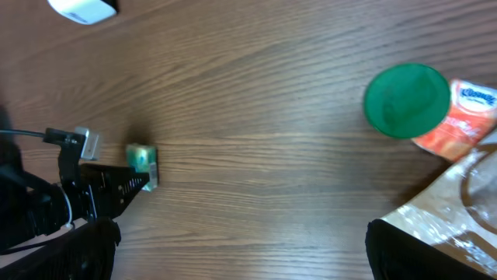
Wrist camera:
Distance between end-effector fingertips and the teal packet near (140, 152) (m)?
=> 0.370 m
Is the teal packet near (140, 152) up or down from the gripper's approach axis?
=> down
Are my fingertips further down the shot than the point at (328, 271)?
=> no
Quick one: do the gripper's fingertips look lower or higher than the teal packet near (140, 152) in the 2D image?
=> lower
